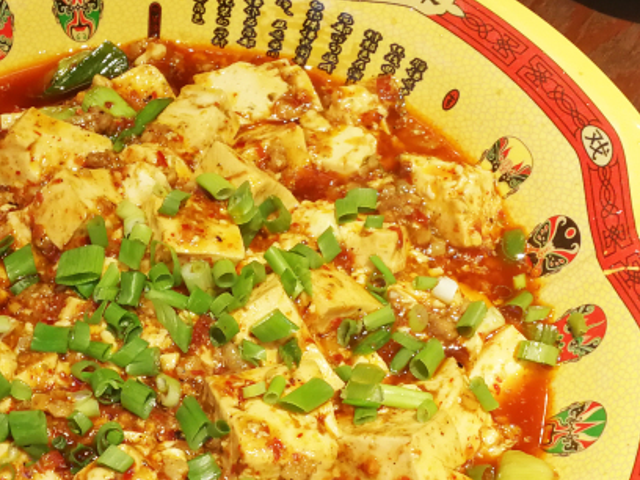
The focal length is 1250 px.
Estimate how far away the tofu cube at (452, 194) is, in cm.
34.3
